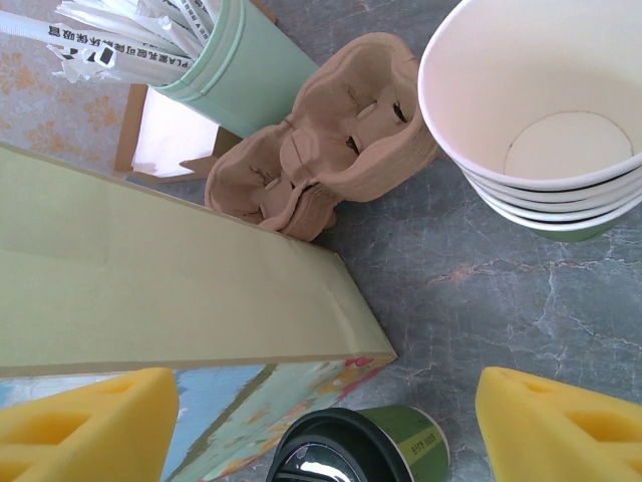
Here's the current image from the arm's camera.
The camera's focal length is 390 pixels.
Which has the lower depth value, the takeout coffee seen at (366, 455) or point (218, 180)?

takeout coffee seen at (366, 455)

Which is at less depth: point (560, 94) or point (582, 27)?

point (582, 27)

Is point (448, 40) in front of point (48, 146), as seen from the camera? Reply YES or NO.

YES

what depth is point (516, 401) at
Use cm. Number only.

7.6

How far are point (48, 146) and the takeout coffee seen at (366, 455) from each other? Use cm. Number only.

65.0

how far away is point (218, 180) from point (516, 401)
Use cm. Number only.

31.3

